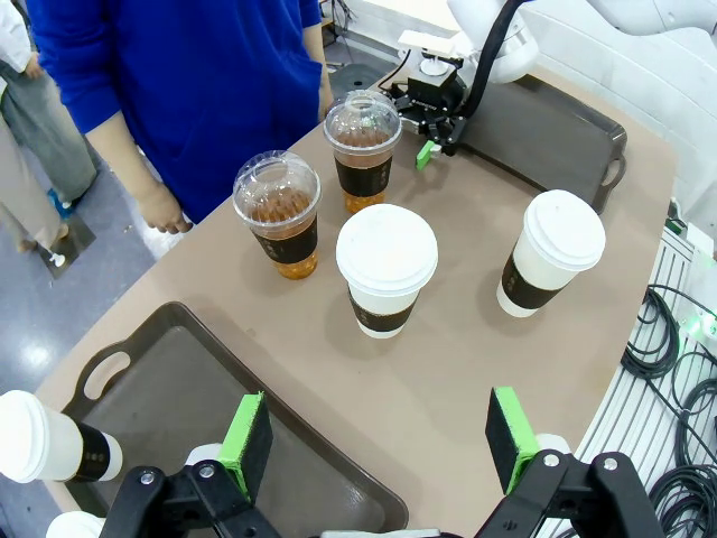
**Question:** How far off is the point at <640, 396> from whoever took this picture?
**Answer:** 56.3 cm

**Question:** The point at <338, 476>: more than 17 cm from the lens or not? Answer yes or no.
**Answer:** Yes

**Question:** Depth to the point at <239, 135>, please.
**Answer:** 66.4 cm

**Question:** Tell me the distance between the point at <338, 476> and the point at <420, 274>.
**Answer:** 24.2 cm

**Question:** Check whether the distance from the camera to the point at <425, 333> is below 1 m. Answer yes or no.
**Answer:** Yes

